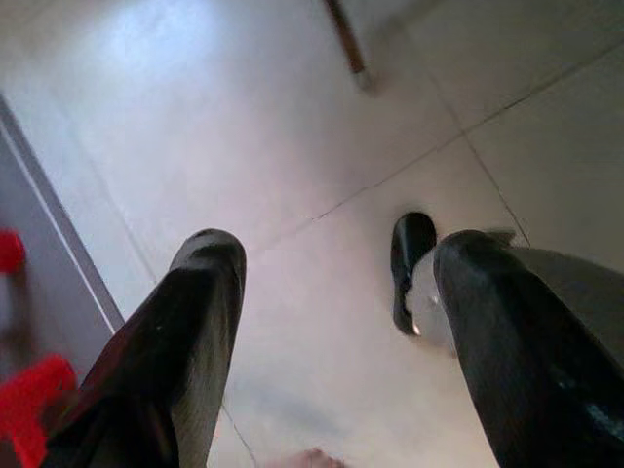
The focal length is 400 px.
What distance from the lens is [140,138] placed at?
696 millimetres

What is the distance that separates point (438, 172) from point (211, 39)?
44.5 centimetres

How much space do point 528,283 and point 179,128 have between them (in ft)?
2.305

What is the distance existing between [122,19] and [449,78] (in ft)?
1.890

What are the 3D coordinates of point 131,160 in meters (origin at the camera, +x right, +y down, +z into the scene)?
(-0.335, -0.136, 0.700)

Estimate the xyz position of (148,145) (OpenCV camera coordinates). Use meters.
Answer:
(-0.301, -0.160, 0.694)

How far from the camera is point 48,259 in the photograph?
2.305 feet

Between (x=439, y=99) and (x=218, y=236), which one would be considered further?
(x=439, y=99)

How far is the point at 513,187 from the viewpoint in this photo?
620 millimetres

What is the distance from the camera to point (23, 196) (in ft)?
2.302

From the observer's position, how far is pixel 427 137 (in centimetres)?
63.3

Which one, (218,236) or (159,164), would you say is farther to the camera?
(159,164)

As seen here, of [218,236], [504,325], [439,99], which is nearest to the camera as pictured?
[504,325]

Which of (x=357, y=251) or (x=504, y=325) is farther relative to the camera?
(x=357, y=251)

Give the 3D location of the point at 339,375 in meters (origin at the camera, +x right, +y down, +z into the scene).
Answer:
(0.035, 0.234, 0.665)

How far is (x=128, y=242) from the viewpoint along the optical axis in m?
0.707

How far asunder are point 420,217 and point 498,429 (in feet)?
1.869

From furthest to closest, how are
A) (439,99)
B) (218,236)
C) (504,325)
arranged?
1. (439,99)
2. (218,236)
3. (504,325)

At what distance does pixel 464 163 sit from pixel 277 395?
0.497 metres

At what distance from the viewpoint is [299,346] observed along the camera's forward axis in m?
0.671

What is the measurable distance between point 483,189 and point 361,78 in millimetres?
264

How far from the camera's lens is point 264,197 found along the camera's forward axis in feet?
2.207

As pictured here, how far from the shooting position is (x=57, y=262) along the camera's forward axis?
0.703m
